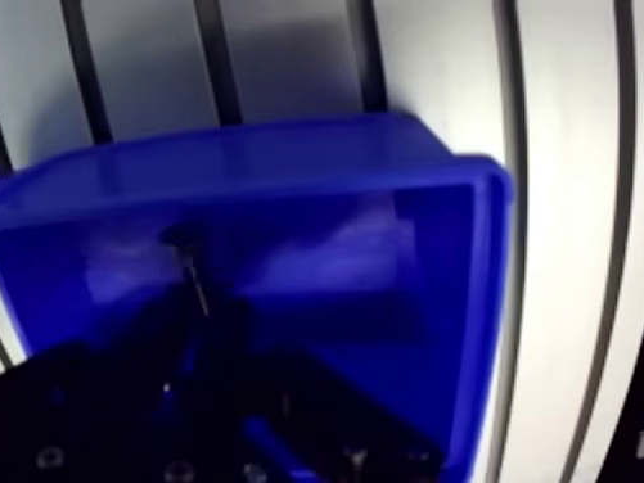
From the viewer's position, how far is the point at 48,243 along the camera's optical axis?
0.556 ft

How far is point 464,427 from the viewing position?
0.13 meters

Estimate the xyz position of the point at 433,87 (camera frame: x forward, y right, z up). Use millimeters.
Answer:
(160, 39, 52)

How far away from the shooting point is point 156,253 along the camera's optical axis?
18.4 cm

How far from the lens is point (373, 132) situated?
0.13 meters

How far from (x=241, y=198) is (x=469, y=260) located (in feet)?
0.17

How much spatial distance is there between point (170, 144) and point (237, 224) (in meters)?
0.04

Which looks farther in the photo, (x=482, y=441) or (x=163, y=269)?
(x=482, y=441)

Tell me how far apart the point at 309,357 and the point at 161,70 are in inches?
4.28

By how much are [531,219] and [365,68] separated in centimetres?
8.5

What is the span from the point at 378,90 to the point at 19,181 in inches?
4.84

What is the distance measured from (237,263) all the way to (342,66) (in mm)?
82

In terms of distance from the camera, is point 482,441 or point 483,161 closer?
point 483,161

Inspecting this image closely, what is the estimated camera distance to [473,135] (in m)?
0.17

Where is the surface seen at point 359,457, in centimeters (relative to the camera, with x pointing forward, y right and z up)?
(9.2, 0.8, -4.3)

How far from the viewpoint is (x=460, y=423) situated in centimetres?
13.2

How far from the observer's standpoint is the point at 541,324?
0.20m

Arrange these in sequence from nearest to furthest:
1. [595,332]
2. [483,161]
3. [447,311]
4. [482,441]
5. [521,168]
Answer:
[483,161] → [447,311] → [521,168] → [595,332] → [482,441]

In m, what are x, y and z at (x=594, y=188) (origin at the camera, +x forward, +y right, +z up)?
(0.173, 0.108, 0.022)

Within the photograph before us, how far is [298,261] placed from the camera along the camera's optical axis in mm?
185

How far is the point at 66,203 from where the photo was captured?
102 millimetres

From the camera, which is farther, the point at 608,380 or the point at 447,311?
the point at 608,380

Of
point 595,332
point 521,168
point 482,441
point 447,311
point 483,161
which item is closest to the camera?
point 483,161
